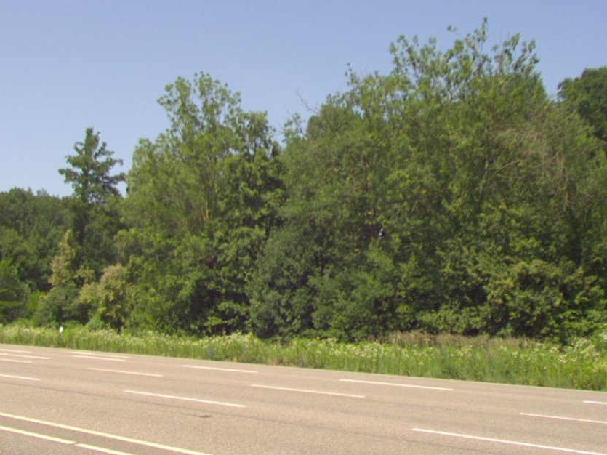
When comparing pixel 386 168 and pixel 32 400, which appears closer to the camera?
pixel 32 400

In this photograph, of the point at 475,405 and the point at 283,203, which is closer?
the point at 475,405

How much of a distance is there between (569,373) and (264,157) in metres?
25.0

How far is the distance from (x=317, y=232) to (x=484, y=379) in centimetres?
2116

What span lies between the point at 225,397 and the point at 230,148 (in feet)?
97.7

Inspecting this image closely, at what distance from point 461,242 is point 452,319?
11.0 feet

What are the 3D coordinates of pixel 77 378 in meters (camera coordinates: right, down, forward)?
(-5.44, 3.52, 16.86)

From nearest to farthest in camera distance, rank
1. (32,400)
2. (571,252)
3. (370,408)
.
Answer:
(32,400), (370,408), (571,252)

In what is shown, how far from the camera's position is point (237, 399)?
1307cm

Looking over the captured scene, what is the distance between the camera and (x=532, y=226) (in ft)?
107

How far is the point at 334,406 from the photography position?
12.5 metres

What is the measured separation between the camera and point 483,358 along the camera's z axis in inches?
825

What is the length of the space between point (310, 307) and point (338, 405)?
2444 cm

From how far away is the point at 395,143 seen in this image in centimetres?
3425

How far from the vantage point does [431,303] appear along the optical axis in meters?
34.8

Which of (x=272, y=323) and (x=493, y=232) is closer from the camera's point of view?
(x=493, y=232)

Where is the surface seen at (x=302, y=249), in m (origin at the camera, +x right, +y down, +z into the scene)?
(-0.13, 1.13, 37.73)

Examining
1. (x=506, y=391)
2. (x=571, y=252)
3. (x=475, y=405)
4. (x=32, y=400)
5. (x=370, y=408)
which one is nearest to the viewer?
(x=32, y=400)

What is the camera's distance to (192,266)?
42261 mm

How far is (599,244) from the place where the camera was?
33.6 meters

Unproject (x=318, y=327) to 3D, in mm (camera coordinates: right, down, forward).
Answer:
(696, 4857, 36097)

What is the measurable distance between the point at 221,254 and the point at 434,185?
1301cm

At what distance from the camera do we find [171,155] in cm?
4413
